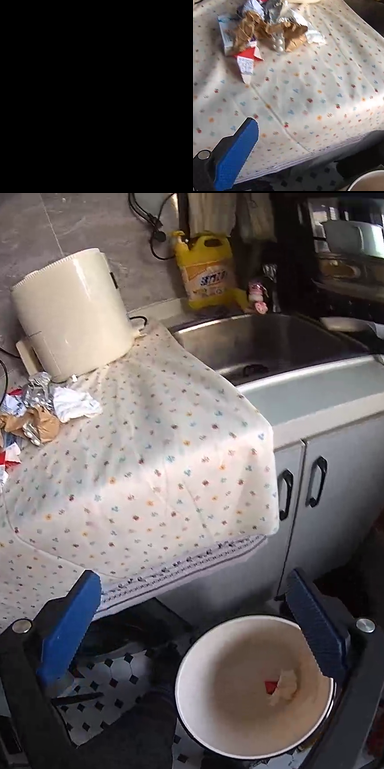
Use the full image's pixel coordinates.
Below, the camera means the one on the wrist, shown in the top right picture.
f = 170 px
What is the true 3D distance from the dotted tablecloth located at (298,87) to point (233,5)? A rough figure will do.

32 centimeters

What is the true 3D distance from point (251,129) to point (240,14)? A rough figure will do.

29 centimeters

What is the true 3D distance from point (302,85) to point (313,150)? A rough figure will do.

16 centimeters

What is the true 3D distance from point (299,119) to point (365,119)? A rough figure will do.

15 centimeters

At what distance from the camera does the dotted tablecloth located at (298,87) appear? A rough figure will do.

29 centimeters

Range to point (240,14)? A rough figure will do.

32 centimeters

